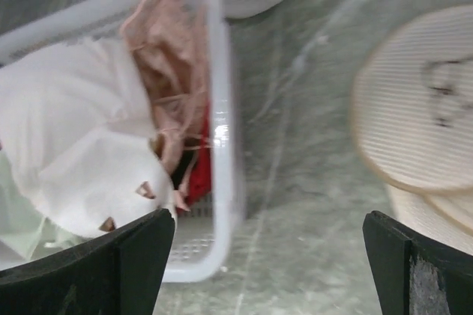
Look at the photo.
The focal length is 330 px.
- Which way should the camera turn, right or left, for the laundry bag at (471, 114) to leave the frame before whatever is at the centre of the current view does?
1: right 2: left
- 2
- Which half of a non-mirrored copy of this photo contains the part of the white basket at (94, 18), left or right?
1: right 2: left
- 2
